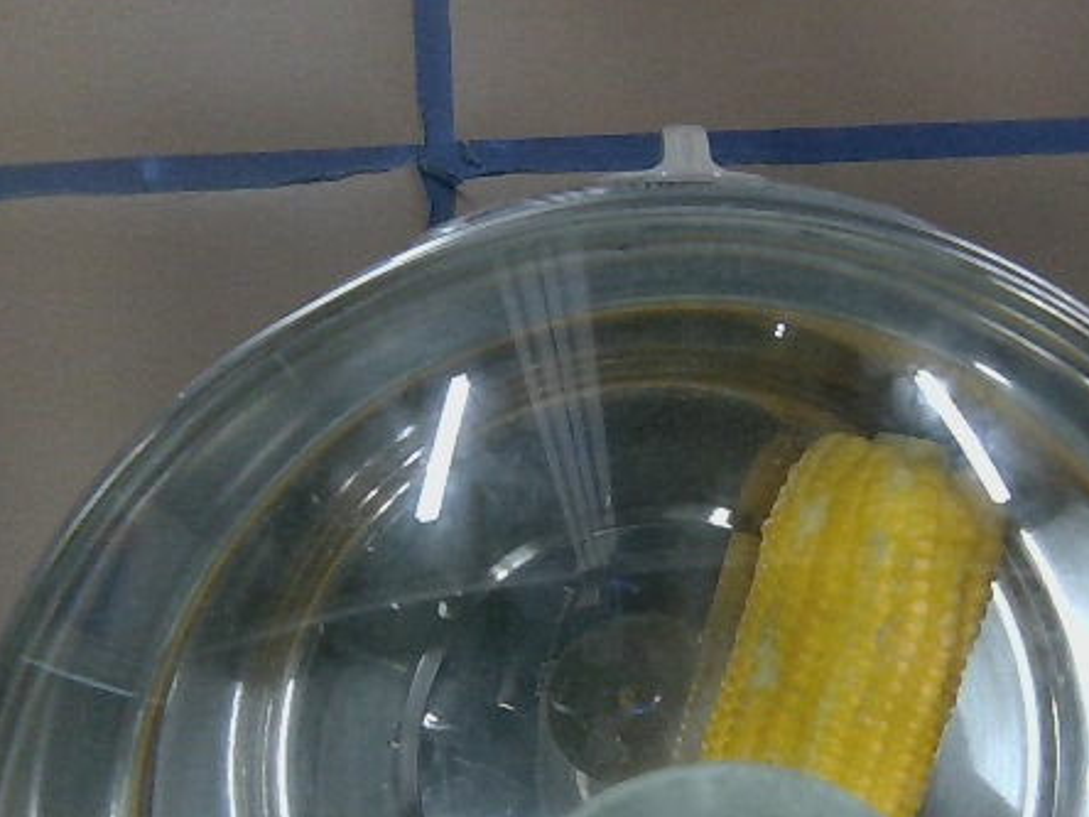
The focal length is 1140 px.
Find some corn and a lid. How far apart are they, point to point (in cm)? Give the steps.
Corn: at (879, 553), depth: about 23.6 cm
Lid: at (378, 612), depth: about 25.5 cm
Difference in the image plane: about 10.9 cm
Depth difference = 25.5 - 23.6 = 1.9 cm
Distance = sqrt(difference in the image plane^2 + depth difference^2) = sqrt(10.9^2 + 1.9^2) = 11.1 cm
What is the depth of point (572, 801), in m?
0.293
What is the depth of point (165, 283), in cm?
31.6
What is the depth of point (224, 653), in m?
0.215
